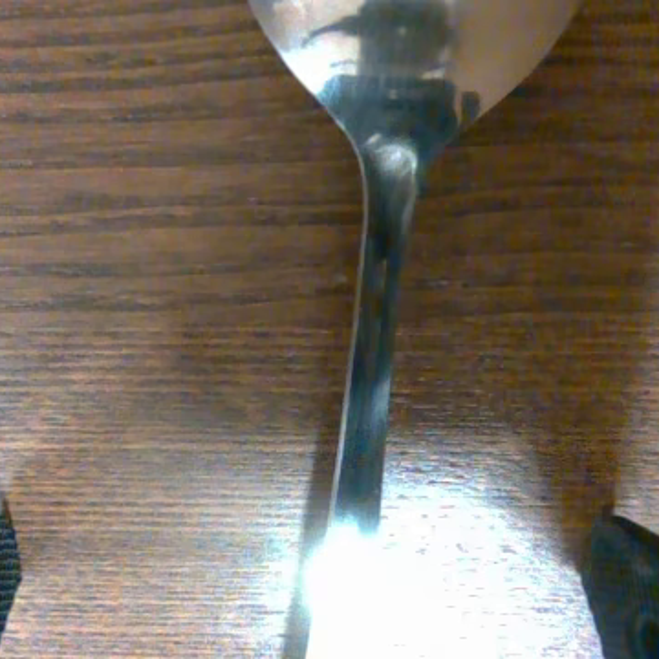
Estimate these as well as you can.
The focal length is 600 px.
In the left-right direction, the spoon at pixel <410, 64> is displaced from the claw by 1.3 centimeters right.
